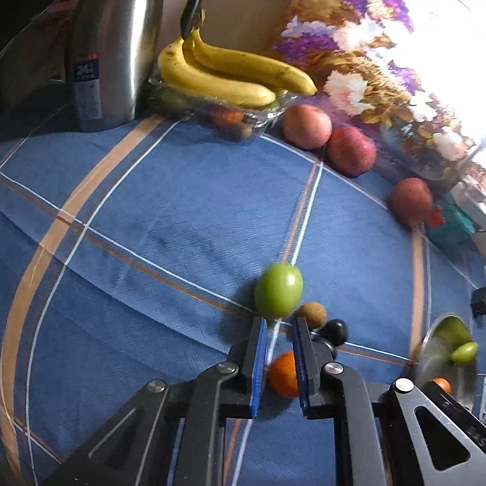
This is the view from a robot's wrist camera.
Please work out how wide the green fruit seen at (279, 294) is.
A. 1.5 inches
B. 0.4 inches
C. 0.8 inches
A
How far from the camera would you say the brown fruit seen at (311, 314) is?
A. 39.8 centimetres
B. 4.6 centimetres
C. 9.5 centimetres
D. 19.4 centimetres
D
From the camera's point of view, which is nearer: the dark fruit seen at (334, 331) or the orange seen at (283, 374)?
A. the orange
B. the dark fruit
A
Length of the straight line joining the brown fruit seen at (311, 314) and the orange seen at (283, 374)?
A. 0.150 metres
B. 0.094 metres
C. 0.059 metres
C
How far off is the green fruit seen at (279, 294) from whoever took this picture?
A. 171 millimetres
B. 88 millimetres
A
